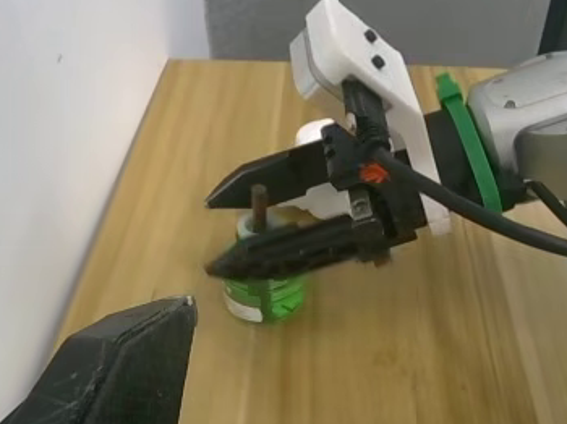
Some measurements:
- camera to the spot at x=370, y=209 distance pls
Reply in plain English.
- Along the camera's viewing axis, the spot at x=370, y=209 is 27.6 cm out.
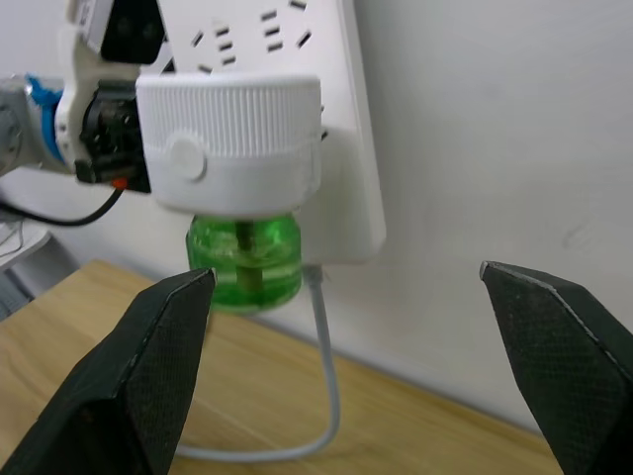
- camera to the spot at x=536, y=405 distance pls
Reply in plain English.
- Along the camera's viewing axis, the spot at x=536, y=405 is 7.9 cm out.
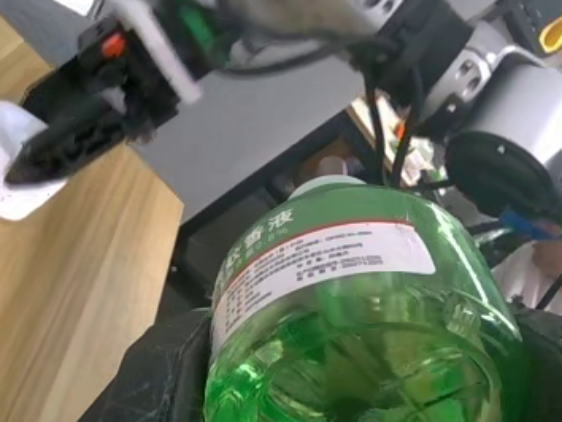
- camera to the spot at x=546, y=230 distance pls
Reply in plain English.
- Along the camera's viewing axis, the spot at x=546, y=230 is 33.3 cm out.
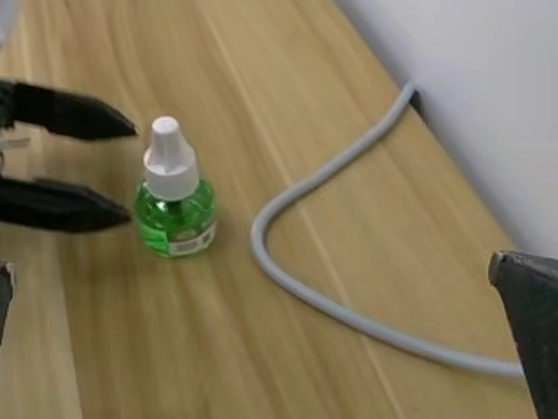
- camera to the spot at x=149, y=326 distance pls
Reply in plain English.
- Along the camera's viewing axis, the spot at x=149, y=326 is 35.0 cm out.
